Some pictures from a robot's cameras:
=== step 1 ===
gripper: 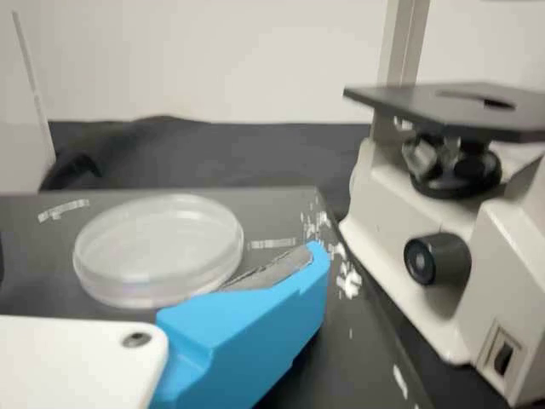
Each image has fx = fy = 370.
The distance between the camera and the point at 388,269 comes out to 41.3 centimetres.
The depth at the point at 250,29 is 104.8 centimetres.
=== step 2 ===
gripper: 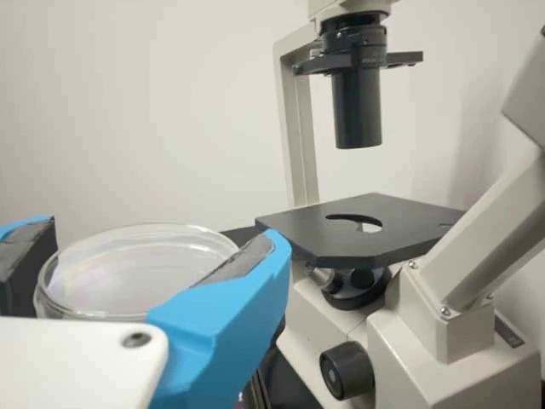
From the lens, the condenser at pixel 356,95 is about 36.9 centimetres away.
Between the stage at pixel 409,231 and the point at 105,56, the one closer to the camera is the stage at pixel 409,231.
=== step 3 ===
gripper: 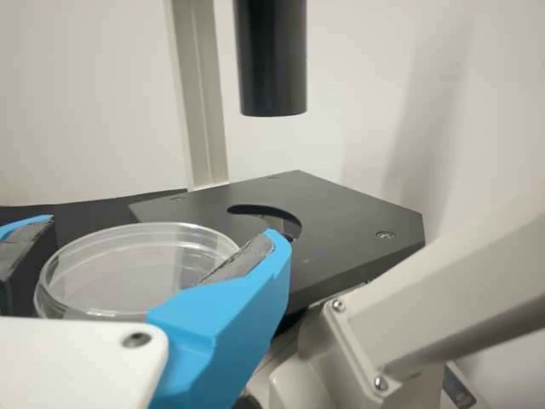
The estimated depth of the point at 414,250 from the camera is 25.2 centimetres.
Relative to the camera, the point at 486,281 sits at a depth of 13.1 centimetres.
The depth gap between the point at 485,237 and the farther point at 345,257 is 10.5 centimetres.
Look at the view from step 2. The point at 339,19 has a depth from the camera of 33.4 centimetres.
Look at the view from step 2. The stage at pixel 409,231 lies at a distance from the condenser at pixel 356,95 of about 14.4 centimetres.
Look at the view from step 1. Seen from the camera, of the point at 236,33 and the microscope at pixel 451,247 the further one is the point at 236,33.
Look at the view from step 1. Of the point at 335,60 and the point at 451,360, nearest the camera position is the point at 451,360.
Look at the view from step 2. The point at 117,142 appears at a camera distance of 112.6 centimetres.
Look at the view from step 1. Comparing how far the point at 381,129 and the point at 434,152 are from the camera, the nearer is the point at 434,152.
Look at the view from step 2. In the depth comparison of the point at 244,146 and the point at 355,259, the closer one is the point at 355,259.
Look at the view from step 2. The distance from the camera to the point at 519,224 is 22.0 centimetres.
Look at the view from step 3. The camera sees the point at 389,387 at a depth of 19.1 centimetres.
